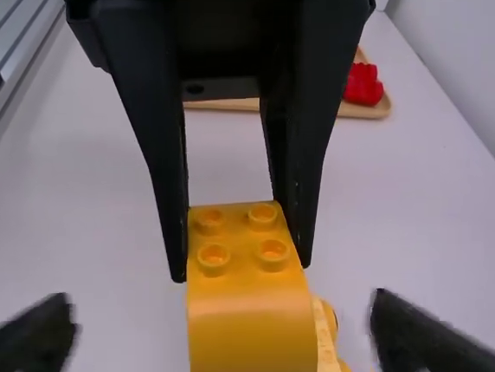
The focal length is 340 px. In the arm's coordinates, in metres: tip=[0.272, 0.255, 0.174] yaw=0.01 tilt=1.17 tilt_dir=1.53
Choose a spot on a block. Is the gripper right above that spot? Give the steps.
Block: at (252, 322)
Spot straight below the gripper: (221, 310)
Gap right in the picture ≈ 0.006 m
Gap up in the picture ≈ -0.006 m
Picture right, in the arm's axes = (cos(yaw), sin(yaw)) = (cos(0.01), sin(0.01)) = (1.000, 0.010)
Picture up, in the arm's axes = (-sin(yaw), cos(yaw)) = (-0.010, 1.000)
Move = gap right × picture right + gap up × picture up = 0.006 × (1.000, 0.010) + (-0.006) × (-0.010, 1.000) = (0.006, -0.006) m
Goal = tip + move = (0.272, 0.255) + (0.006, -0.006) = (0.278, 0.249) m
Length of the move = √(0.006² + (-0.006)²) = 0.008 m
Lined up (within 0.02 m)? 0.008 < 0.02, so yes
